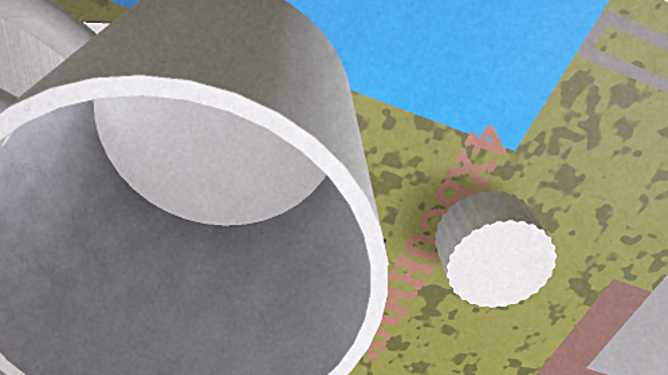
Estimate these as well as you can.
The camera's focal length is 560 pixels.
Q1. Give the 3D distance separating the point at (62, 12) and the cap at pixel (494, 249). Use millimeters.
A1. about 137mm

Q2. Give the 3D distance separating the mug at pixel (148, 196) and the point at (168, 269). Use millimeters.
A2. about 30mm

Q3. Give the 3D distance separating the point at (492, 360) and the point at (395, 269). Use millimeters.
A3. about 61mm

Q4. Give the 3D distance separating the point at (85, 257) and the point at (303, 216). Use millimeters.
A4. about 62mm

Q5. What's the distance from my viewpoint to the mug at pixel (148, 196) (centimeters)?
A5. about 17.5cm

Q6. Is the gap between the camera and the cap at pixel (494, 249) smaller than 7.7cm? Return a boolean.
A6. false

